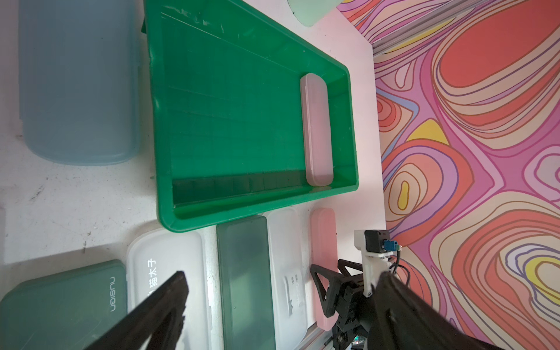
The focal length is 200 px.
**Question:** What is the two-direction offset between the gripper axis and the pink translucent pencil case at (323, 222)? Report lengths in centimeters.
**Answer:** The gripper should go 8.9 cm right and 17.9 cm down.

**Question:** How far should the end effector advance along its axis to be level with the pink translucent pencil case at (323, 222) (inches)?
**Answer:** About 9.9 in along the axis.

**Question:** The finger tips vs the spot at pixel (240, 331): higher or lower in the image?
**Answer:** In the image, the finger tips appear higher than the spot at pixel (240, 331).

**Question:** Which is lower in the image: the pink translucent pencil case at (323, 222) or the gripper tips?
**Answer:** In the image, the gripper tips appear lower than the pink translucent pencil case at (323, 222).

